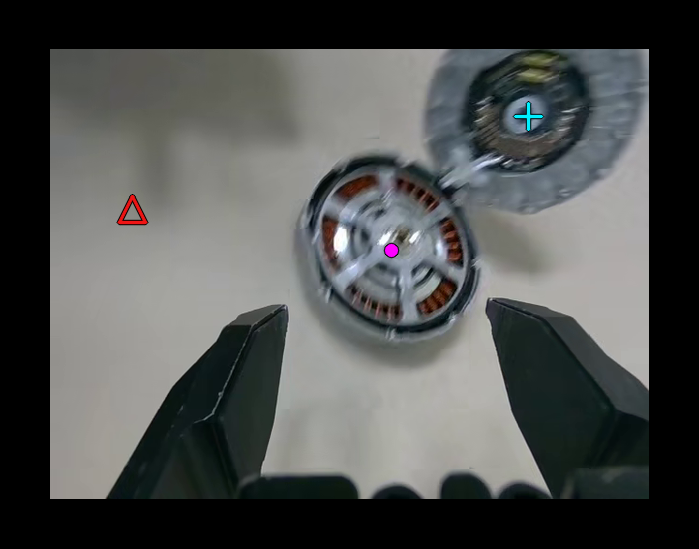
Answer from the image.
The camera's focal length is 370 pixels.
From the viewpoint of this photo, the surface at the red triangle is 6 inches away.
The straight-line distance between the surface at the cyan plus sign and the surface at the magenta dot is 3 inches.
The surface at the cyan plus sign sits 7 inches from the camera.
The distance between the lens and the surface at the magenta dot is 7 inches.
